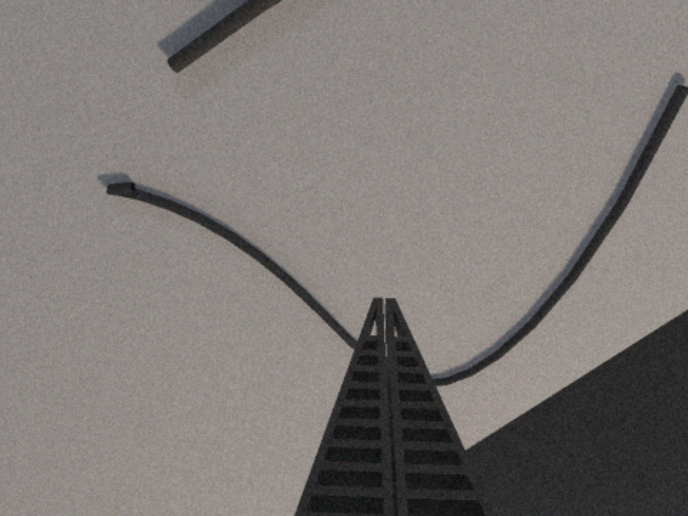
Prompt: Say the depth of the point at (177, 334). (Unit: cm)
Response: Roughly 26.3 cm

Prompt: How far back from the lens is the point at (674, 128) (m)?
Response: Roughly 0.189 m

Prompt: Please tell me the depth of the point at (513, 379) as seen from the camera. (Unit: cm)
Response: Roughly 28.3 cm

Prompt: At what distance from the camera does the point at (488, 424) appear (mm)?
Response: Roughly 311 mm

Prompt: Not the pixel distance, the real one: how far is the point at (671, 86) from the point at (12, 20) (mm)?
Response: Roughly 232 mm

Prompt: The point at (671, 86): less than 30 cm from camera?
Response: Yes

